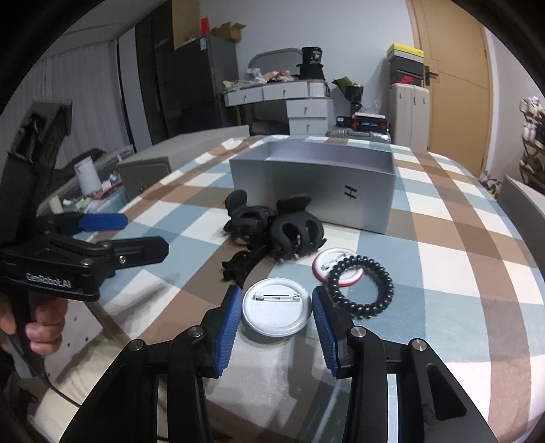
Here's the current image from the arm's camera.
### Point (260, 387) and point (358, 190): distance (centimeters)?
They're about 17.8 cm apart.

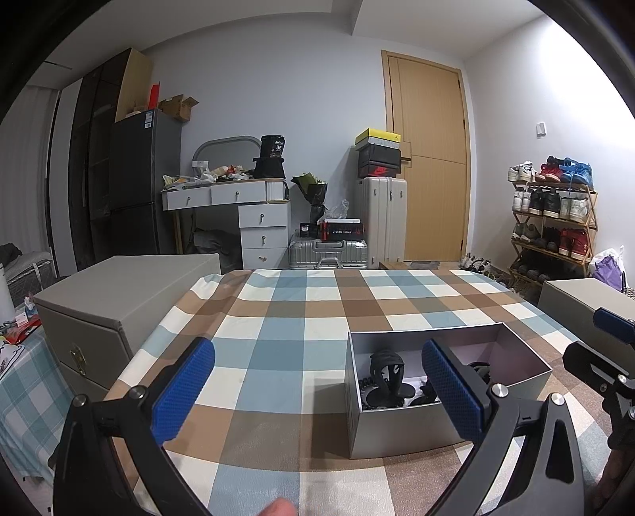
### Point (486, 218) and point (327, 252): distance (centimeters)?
They're about 169.1 cm apart.

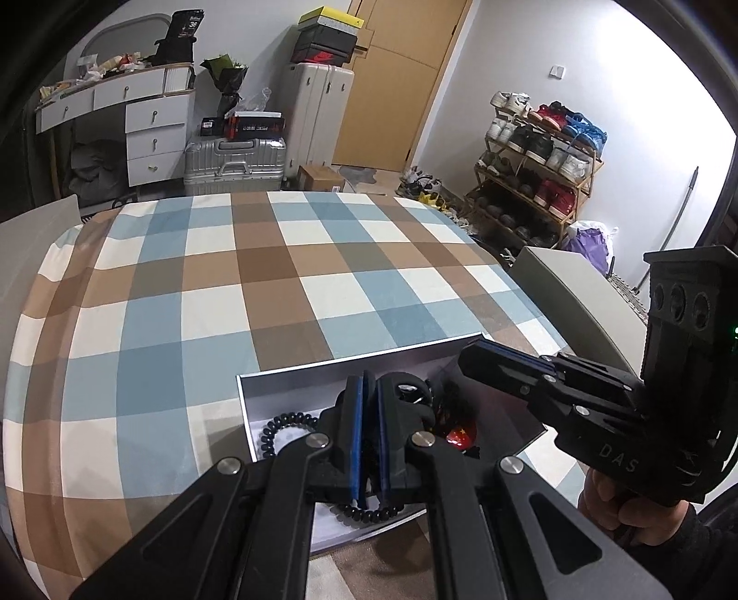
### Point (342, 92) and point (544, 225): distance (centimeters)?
They're about 127.8 cm apart.

